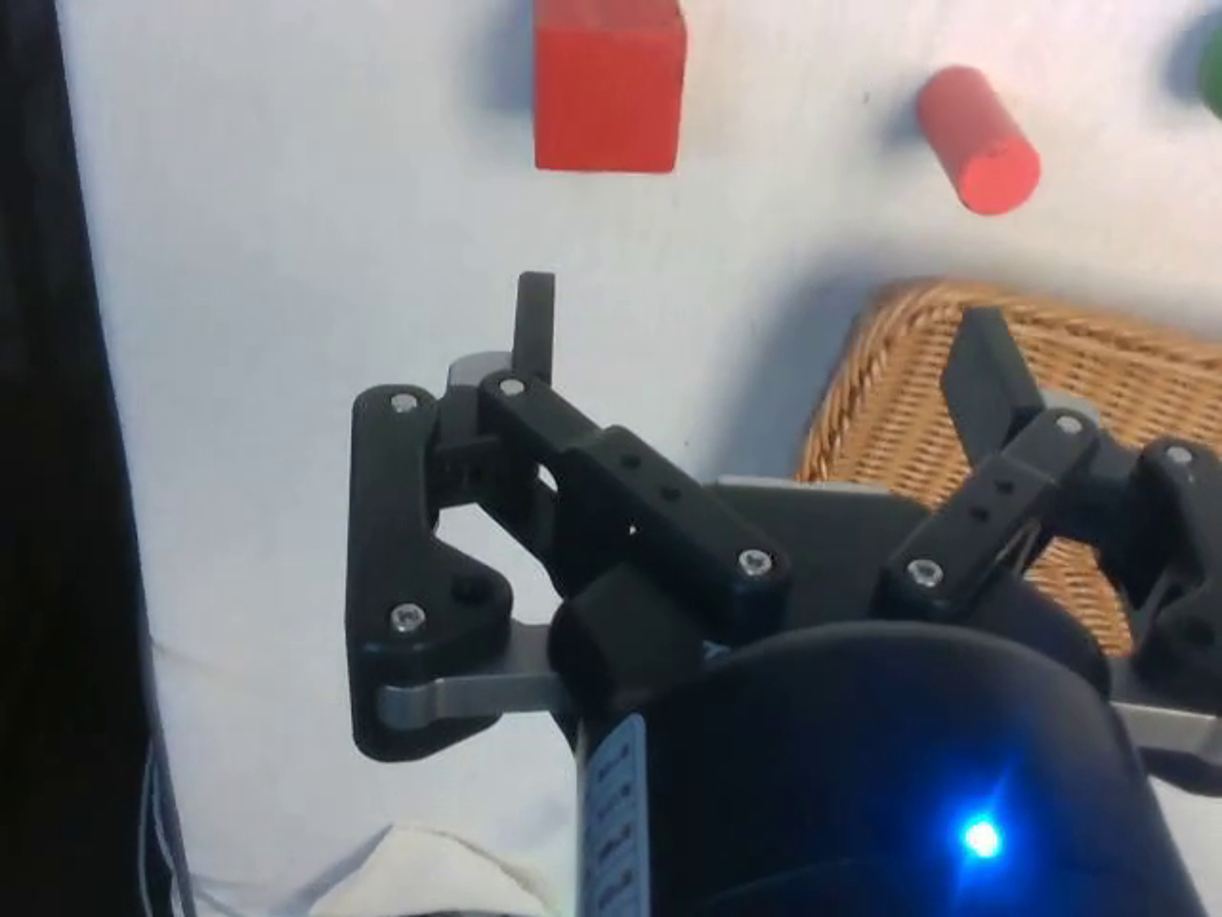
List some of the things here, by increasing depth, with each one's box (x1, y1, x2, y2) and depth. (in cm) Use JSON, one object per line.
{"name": "red cube", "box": [535, 0, 687, 172], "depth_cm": 37.7}
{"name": "red cylinder", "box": [918, 67, 1041, 216], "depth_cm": 39.7}
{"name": "brown wicker basket", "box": [798, 281, 1222, 655], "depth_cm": 53.5}
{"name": "white cloth", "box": [309, 825, 561, 917], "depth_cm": 75.7}

